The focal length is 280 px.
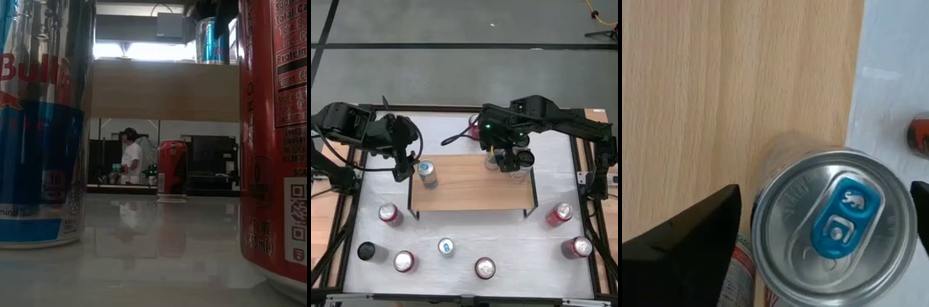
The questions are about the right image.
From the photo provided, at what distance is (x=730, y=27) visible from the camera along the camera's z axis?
0.665ft

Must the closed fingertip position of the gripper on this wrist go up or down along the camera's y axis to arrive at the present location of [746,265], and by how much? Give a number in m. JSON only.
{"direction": "down", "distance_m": 0.054}

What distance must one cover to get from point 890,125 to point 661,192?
11.33 inches

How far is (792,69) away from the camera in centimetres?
20.7

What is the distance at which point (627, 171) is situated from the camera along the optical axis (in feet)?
0.694

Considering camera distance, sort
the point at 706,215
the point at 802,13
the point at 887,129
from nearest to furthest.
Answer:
1. the point at 706,215
2. the point at 802,13
3. the point at 887,129

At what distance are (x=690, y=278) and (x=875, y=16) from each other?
0.376m

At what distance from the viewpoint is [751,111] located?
0.687 ft

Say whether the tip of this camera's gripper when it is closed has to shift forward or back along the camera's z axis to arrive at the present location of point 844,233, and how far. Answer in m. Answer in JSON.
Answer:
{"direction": "back", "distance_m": 0.024}

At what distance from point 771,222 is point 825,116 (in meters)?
0.142

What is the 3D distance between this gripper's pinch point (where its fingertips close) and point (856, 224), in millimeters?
26

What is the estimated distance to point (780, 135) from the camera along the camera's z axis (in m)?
0.212

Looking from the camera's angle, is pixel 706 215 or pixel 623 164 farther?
pixel 623 164

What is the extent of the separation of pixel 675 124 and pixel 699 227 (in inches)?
6.04

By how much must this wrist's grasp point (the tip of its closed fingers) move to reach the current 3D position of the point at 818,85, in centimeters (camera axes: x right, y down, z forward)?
(1.3, -7.0, 10.0)

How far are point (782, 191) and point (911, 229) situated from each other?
4.3 centimetres

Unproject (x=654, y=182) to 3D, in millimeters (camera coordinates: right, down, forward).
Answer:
(-89, 21, 213)

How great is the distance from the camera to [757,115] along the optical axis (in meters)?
0.210

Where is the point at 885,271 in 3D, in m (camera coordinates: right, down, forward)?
(0.035, 0.038, 0.086)

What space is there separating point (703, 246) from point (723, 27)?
0.174 metres

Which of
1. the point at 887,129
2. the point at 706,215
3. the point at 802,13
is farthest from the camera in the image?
the point at 887,129

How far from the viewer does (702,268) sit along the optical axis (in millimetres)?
73

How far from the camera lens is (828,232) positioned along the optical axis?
0.083 metres

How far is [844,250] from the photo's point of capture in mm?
84

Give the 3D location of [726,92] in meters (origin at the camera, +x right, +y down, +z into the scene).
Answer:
(-0.036, -0.045, 0.208)

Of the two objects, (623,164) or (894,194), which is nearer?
(894,194)

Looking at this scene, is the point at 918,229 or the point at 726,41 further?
the point at 726,41
